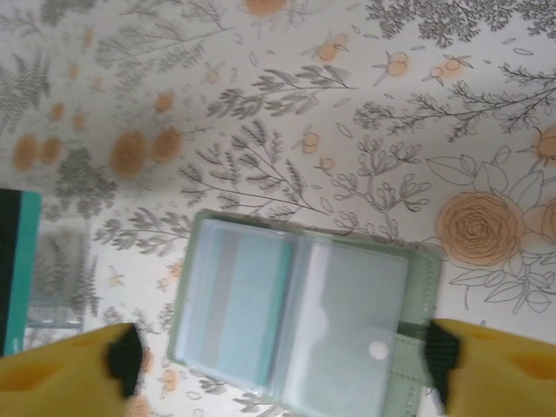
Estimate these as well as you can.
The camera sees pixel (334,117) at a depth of 0.214 m.
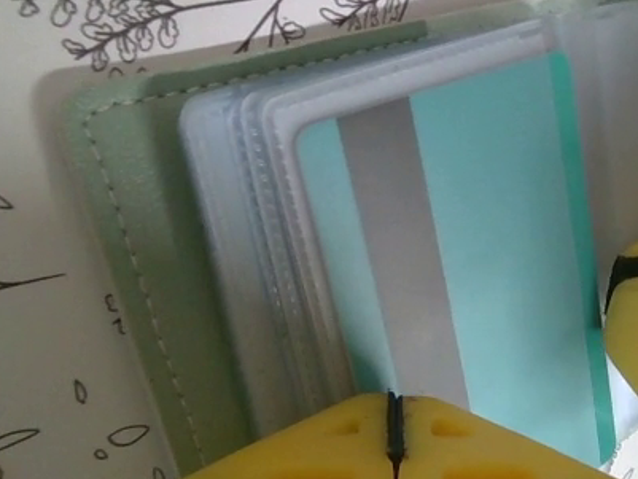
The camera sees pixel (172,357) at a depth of 0.090 m.
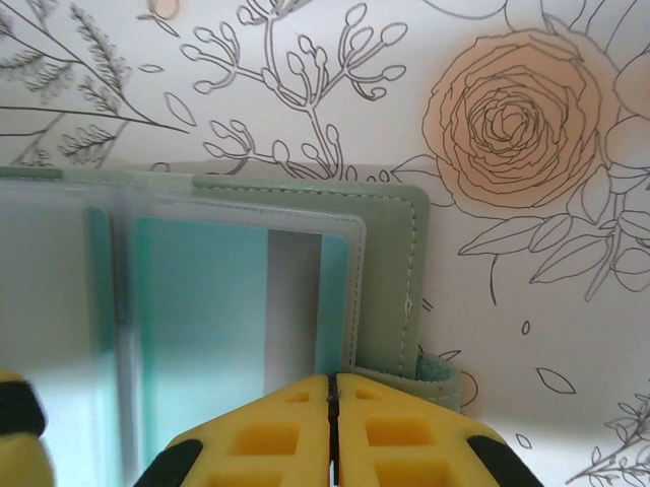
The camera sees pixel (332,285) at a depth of 0.092 m.
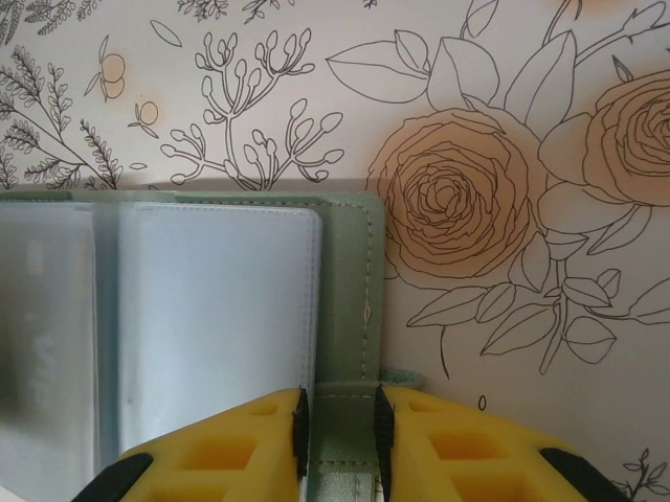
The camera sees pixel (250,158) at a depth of 0.109 m.
